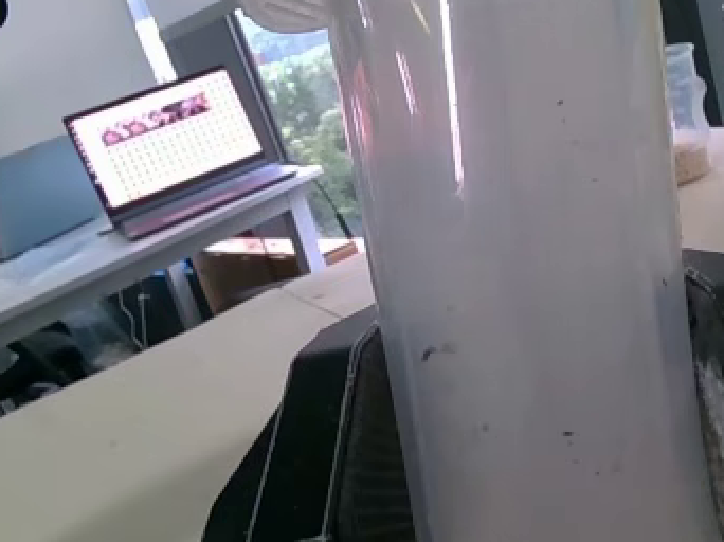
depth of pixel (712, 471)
7.8 centimetres
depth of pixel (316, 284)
65.5 centimetres
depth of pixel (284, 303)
64.1 centimetres
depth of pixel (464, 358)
7.7 centimetres
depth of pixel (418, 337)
8.0 centimetres
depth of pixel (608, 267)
7.5 centimetres
